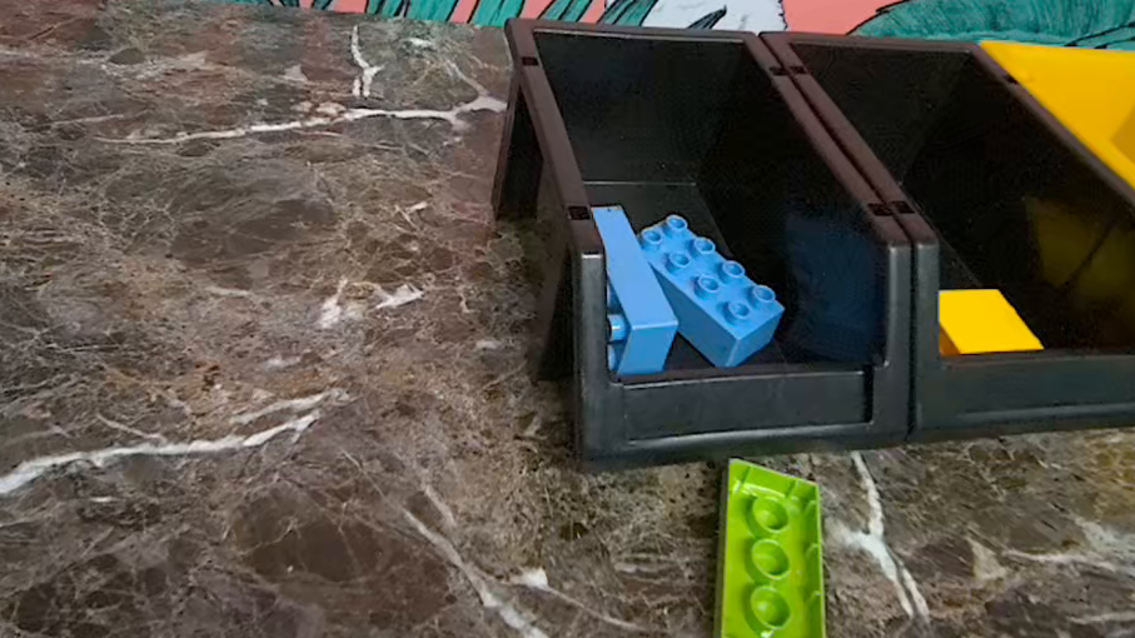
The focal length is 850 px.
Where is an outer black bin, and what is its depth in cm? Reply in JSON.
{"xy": [657, 121], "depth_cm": 40.4}
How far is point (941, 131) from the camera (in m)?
0.428
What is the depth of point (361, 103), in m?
0.445
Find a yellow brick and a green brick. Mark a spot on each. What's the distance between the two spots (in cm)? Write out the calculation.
Yellow brick: at (982, 324), depth ≈ 33.5 cm
Green brick: at (773, 586), depth ≈ 27.0 cm
Gap across the image ≈ 12.6 cm
Depth gap = 33.5 - 27.0 = 6.5 cm
Straight-line distance = sqrt(gap across the image^2 + depth gap^2) = sqrt(12.6^2 + 6.5^2) = 14.2 cm
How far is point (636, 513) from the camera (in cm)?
29.1
